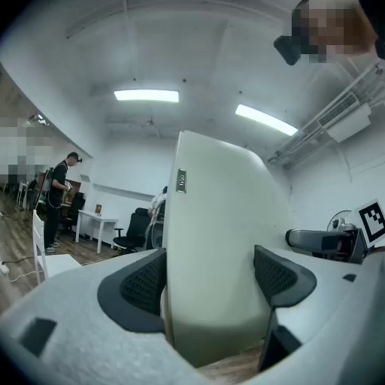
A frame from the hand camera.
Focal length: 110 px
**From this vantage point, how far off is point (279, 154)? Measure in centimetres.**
217.6 centimetres

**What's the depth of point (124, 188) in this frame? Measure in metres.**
2.638 metres

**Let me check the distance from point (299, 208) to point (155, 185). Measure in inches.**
147.3 inches

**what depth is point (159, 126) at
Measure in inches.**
102.4 inches

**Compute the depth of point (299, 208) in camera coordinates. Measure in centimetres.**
220.0 centimetres

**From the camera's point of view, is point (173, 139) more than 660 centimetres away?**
No

